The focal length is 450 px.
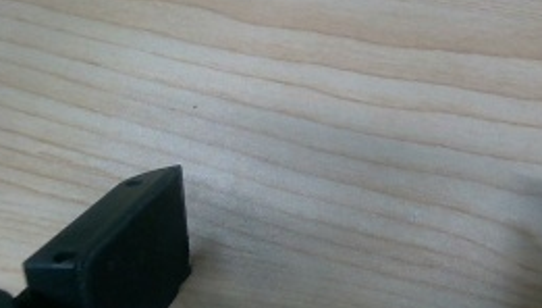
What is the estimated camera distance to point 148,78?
0.427 ft

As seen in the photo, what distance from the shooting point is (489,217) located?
0.099 meters

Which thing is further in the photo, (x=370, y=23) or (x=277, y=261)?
(x=370, y=23)

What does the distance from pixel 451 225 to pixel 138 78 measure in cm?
9.1

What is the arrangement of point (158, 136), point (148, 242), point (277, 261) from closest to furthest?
point (148, 242) → point (277, 261) → point (158, 136)

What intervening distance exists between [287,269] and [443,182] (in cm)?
4.2

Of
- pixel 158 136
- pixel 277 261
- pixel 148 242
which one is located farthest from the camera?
pixel 158 136

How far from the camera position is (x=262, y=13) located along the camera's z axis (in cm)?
13.8

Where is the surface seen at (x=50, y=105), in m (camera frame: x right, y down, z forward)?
(-0.058, -0.013, 0.129)

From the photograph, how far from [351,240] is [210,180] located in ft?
0.122

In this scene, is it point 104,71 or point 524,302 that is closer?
point 524,302

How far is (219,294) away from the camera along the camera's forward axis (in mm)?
98

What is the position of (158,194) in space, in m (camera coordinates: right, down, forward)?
(-0.019, 0.007, 0.080)

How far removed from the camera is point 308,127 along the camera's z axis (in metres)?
0.116

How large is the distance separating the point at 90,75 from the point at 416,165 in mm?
92

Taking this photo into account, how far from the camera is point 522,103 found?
113 mm

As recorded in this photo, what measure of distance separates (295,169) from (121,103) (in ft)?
0.169

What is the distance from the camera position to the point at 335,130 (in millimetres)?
115

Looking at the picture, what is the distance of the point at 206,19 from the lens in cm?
13.9

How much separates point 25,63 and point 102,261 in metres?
0.096

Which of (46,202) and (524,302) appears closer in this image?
(524,302)

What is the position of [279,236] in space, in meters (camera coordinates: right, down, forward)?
(0.002, 0.019, 0.103)

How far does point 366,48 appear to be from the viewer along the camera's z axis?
127 millimetres
